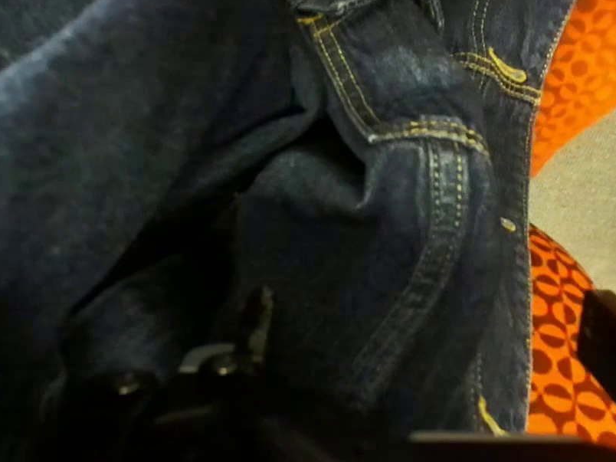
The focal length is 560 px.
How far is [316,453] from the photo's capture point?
0.286 feet

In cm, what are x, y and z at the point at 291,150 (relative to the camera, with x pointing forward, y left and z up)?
(18.7, 0.5, 2.7)

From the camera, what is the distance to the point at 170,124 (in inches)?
5.12

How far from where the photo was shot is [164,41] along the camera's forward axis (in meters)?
0.128

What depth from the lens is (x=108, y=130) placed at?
115 mm

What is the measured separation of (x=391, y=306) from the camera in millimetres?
157

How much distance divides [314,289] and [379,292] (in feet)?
0.061

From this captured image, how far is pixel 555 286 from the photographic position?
332 mm

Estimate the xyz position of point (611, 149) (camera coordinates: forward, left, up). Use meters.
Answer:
(1.086, -0.590, 0.158)

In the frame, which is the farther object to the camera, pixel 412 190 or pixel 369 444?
pixel 412 190

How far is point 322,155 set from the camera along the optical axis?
0.610 ft

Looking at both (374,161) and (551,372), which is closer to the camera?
(374,161)

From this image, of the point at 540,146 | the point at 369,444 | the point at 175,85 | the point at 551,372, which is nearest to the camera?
the point at 369,444

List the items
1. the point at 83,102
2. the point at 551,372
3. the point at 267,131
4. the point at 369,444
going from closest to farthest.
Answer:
the point at 369,444 < the point at 83,102 < the point at 267,131 < the point at 551,372

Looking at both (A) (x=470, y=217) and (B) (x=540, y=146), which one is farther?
(B) (x=540, y=146)

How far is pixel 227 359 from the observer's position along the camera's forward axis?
0.118 meters

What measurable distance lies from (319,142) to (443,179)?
46 mm

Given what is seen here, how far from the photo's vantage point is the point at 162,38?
12.7 cm

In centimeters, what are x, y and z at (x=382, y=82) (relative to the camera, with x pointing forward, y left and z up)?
(18.9, -2.5, 5.0)

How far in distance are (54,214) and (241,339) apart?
4.7 cm

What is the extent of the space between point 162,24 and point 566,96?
335mm

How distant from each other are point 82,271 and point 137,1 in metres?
0.060

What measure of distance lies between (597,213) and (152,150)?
123.8 centimetres
